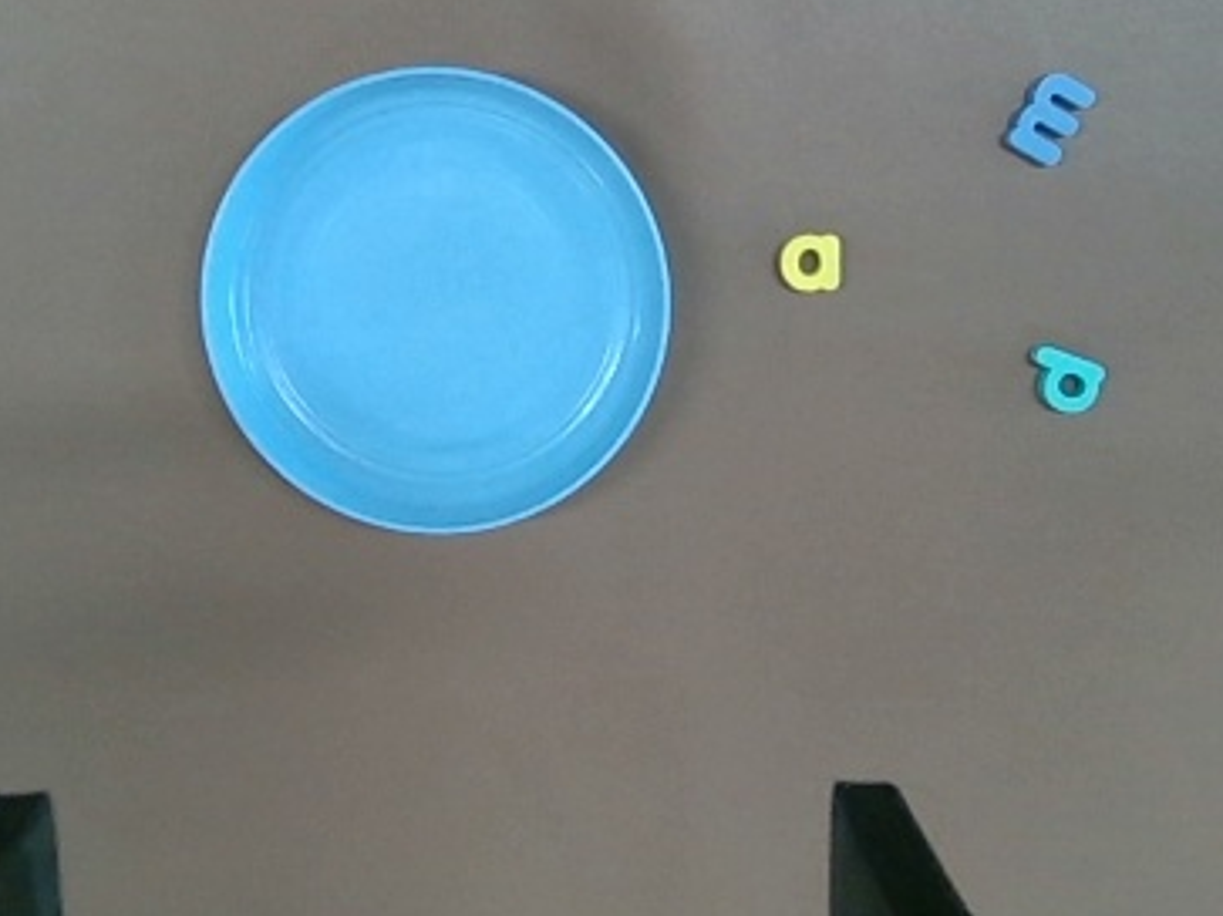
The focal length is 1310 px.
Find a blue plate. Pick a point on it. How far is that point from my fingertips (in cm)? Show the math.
Where the fingertips would meet: at (450, 811), depth ~ 16.4 cm
Blue plate: at (436, 284), depth ~ 56.8 cm
Forward = object depth - fingertip depth = 56.8 - 16.4 = 40.4 cm
Right of the fingertips ~ -3.1 cm
Down from the fingertips ~ -7.7 cm
Total distance = sqrt(forward**2 + right**2 + down**2) = sqrt(40.4**2 + (-3.1)**2 + (-7.7)**2) = 41.2 cm
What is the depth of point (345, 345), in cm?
57.2
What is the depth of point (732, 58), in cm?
55.5
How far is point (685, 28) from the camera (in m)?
0.553
